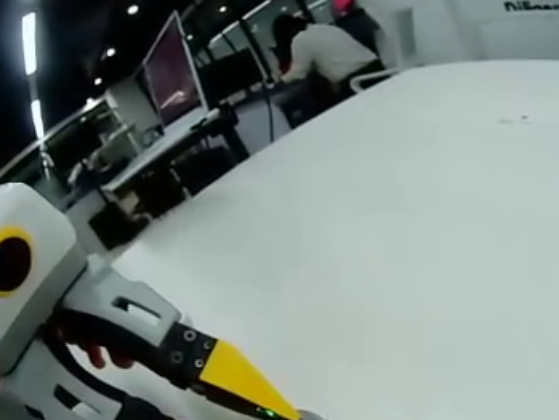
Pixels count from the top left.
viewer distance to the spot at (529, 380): 109 millimetres
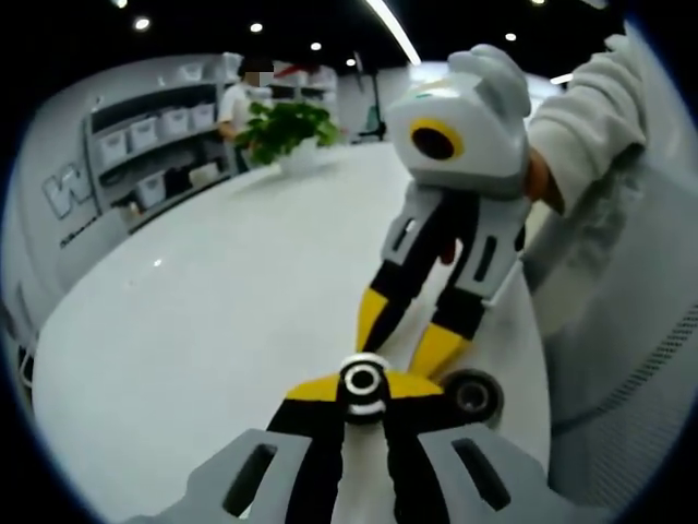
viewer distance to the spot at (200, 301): 224 millimetres
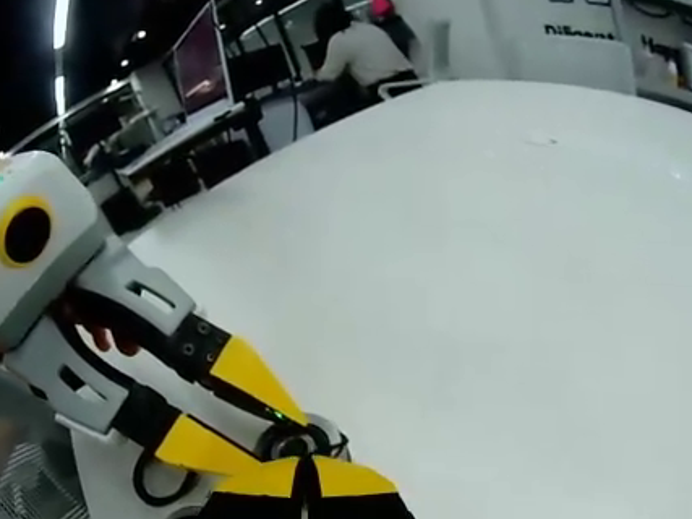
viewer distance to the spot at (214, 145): 2576 millimetres
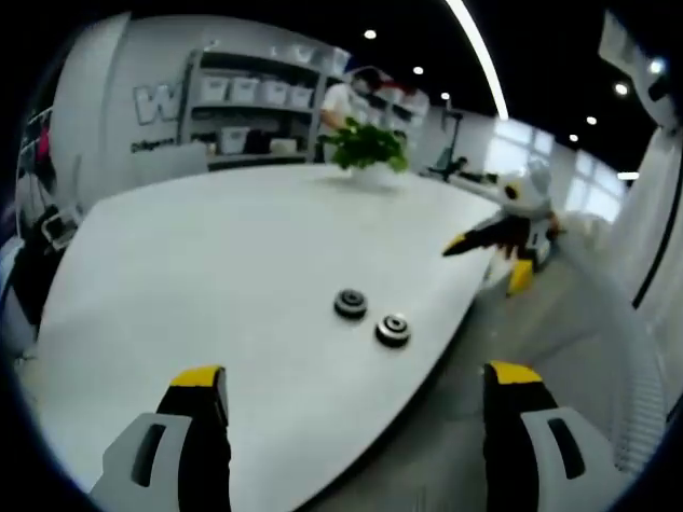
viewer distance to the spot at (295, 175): 1043 millimetres
